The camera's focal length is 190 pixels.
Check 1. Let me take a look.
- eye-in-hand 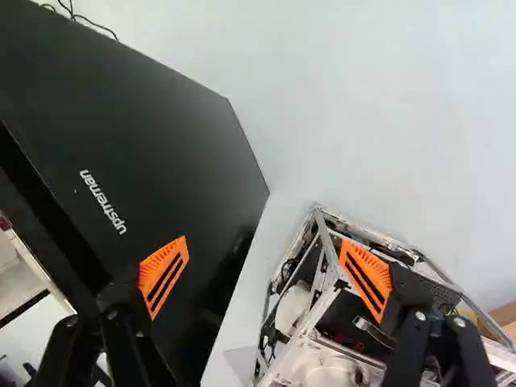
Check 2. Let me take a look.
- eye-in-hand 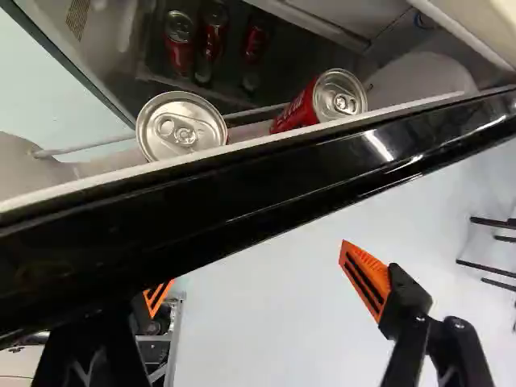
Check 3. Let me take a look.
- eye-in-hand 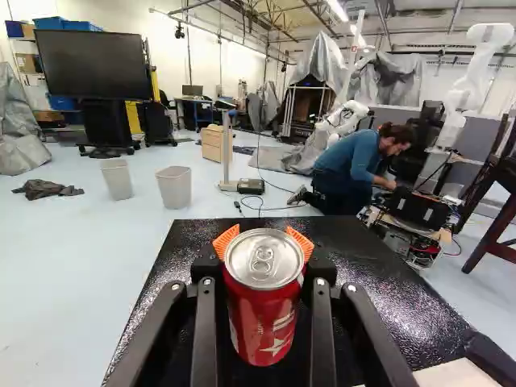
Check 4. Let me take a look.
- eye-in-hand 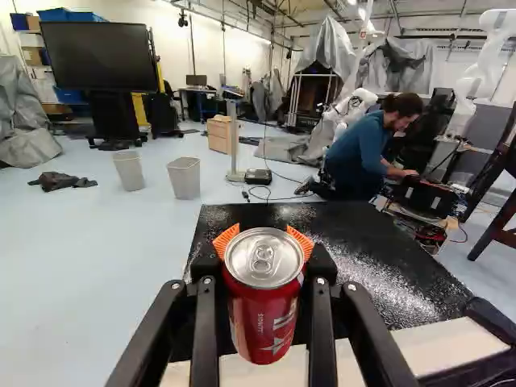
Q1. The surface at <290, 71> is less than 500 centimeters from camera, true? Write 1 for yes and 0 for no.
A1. 0

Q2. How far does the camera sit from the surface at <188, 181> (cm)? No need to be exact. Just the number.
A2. 201

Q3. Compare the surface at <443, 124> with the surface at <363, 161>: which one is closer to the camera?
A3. surface at <363, 161>

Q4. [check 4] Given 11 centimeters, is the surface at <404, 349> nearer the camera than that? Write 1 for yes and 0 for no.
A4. 0

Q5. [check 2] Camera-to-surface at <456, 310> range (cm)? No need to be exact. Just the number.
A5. 142

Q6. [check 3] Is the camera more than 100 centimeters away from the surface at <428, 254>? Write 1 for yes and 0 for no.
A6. 1

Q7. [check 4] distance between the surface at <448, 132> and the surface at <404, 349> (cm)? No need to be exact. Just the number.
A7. 180

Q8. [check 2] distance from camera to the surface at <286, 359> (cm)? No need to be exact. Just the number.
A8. 98

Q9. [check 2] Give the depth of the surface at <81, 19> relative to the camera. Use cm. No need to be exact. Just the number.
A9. 21

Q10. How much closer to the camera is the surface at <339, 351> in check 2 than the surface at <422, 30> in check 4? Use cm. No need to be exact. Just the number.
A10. 414

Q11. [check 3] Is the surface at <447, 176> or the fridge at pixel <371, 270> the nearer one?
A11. fridge at pixel <371, 270>

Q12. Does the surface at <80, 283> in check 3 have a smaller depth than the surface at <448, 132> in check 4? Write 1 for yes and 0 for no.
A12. 1

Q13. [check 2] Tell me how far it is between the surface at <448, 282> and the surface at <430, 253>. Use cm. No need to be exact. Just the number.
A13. 33

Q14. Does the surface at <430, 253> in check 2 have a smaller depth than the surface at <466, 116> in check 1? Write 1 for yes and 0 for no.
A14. 0

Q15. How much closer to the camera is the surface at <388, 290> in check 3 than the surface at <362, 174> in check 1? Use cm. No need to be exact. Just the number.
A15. 54

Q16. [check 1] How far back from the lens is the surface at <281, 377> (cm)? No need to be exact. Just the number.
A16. 47

